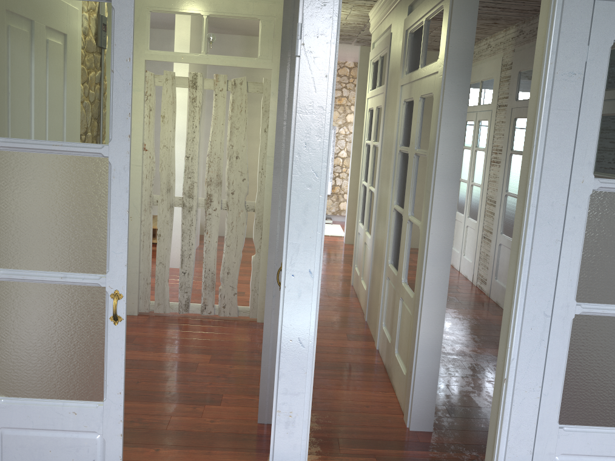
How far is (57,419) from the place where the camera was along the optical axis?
6.14ft

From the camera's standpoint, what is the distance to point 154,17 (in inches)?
267

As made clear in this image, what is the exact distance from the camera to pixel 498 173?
19.4 feet

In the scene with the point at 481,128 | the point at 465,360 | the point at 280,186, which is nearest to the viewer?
the point at 280,186

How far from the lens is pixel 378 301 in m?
4.48

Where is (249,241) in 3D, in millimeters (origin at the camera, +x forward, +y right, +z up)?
(8038, -865, -156)

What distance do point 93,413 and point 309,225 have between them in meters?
0.98

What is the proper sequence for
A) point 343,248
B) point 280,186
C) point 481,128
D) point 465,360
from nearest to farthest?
point 280,186 → point 465,360 → point 481,128 → point 343,248

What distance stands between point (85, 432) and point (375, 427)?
1.84m

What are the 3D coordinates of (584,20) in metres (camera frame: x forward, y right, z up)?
(1.66, 0.88, 0.66)

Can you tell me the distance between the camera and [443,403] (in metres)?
3.59

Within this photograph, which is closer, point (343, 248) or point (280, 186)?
point (280, 186)

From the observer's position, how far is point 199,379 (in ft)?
12.0

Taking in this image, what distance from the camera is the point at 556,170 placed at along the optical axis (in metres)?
1.75

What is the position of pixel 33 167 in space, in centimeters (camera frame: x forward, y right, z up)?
(172, -88, 20)

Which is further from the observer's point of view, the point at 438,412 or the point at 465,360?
the point at 465,360

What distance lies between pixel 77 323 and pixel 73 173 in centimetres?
51

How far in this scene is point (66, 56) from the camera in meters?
1.66

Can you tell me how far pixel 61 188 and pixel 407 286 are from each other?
2368mm

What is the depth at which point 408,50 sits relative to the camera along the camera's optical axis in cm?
387

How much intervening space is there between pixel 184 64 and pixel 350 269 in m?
3.16

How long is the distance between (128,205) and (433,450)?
224cm

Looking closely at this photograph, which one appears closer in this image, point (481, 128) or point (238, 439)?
point (238, 439)
